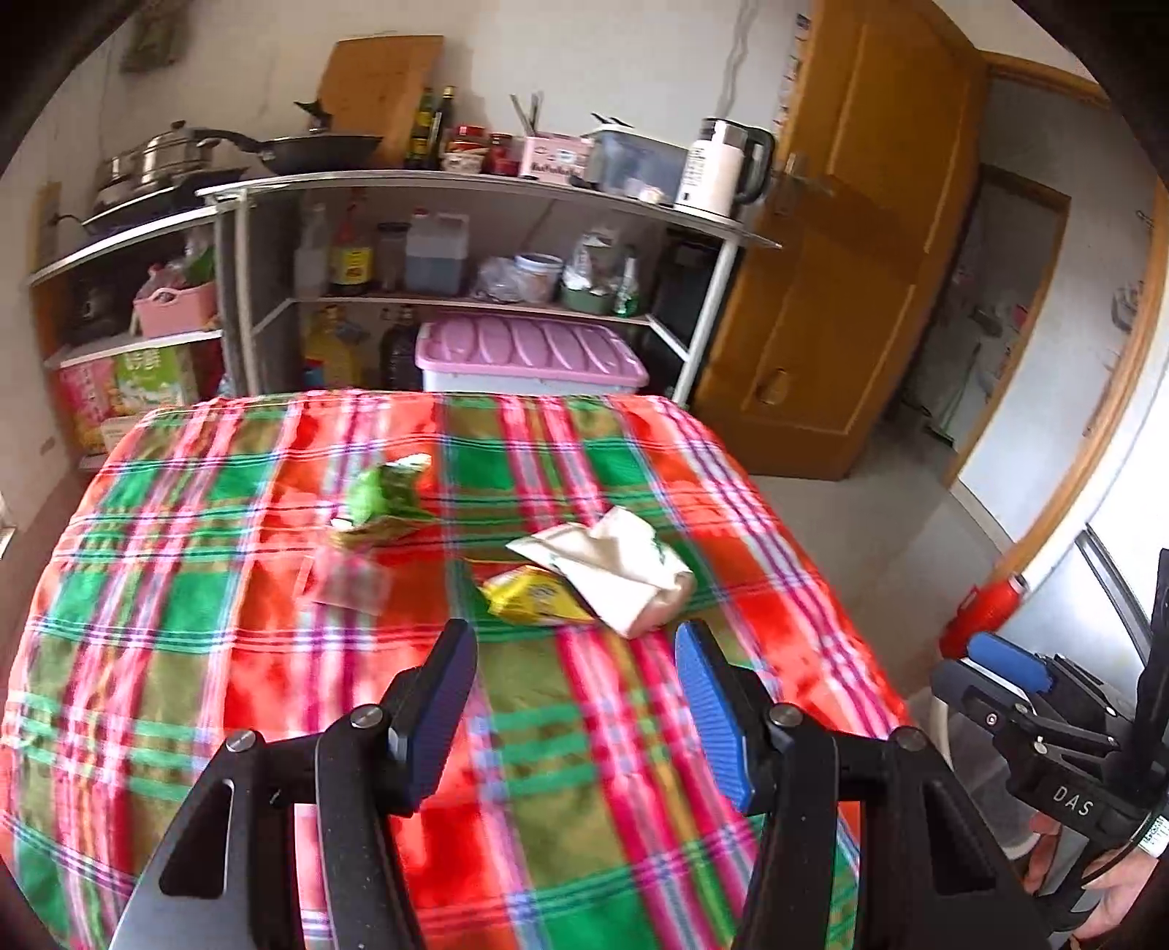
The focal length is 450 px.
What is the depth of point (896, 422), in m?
2.441
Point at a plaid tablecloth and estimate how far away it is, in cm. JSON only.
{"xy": [220, 658], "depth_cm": 16.4}
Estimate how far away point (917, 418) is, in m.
2.486
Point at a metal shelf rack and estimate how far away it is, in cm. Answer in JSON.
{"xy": [475, 180], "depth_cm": 59.9}
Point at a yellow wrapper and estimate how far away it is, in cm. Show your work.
Pixel: (534, 596)
Endpoints: (480, 592), (575, 596)
Apparent span = √((575 − 480)² + (596 − 592)²) = 95 px
Physical span ≈ 4.8 cm
Distance = focal length × physical span / apparent span = 450 × 4.8 / 95 = 22.7 cm
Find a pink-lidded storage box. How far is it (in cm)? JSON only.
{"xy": [527, 351], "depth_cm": 99.0}
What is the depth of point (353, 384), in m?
1.113
